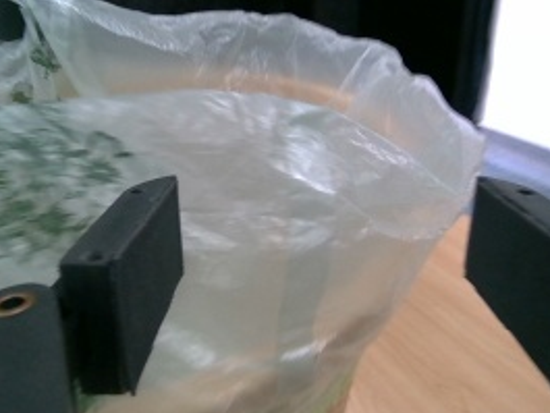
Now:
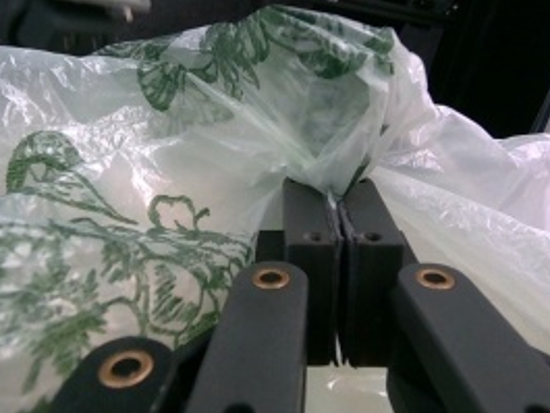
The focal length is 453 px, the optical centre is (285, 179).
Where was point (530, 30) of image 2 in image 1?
out of view
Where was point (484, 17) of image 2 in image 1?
out of view
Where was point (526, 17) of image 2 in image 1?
out of view
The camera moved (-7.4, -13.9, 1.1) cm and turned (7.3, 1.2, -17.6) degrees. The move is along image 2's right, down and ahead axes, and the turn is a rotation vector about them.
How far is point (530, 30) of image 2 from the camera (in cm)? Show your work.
Same point in image 1: out of view, so can't triangulate
Estimated depth: about 131.0 cm
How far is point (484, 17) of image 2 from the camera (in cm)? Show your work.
Same point in image 1: out of view, so can't triangulate
Estimated depth: about 137.9 cm
